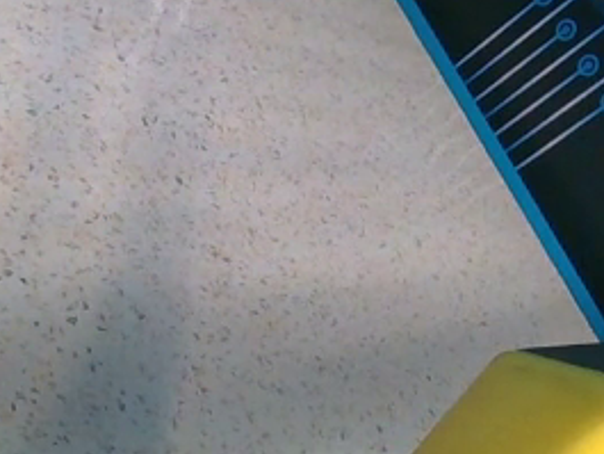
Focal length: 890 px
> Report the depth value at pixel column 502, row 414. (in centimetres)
11.0
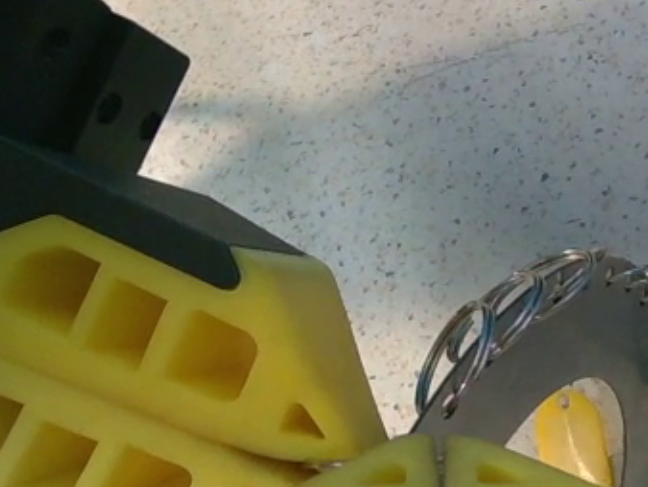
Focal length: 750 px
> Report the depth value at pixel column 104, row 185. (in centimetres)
10.4
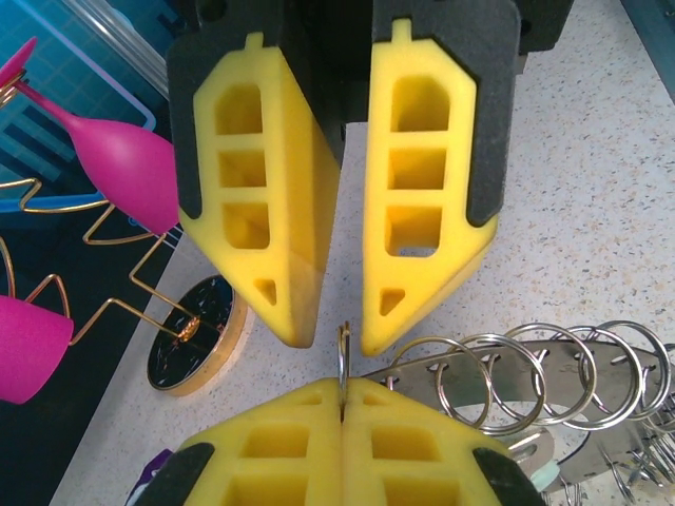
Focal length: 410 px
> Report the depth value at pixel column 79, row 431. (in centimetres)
55.4
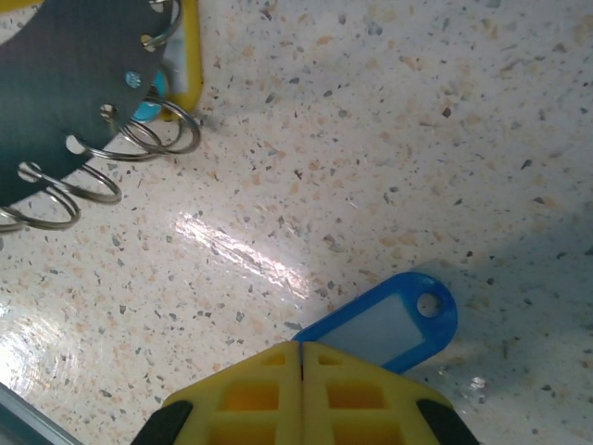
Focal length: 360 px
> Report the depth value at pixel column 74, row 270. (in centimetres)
13.3
